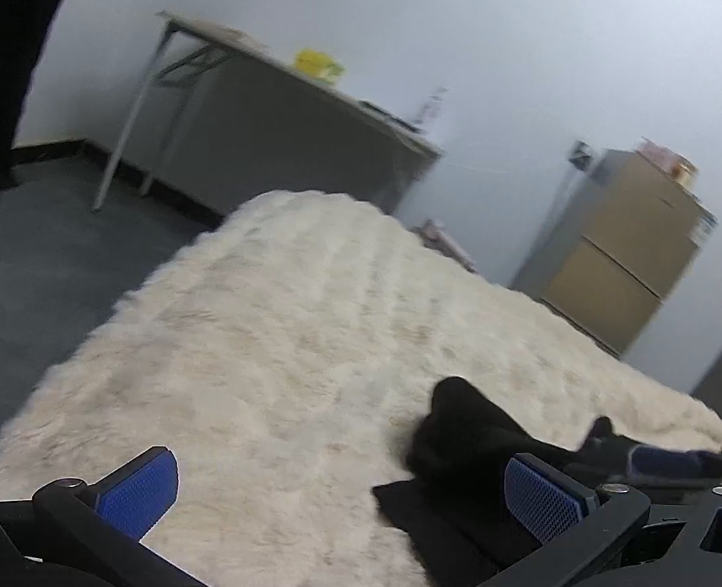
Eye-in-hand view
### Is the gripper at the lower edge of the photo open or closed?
The gripper is open.

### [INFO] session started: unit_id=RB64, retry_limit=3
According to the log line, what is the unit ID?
RB64

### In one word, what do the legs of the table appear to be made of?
Metal

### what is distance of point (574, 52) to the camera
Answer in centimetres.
Roughly 162 cm

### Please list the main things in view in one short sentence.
In view are a cream fluffy cover, dark fabric, a table with a yellow item on it, a brown cabinet and two blue-padded gripper fingers.

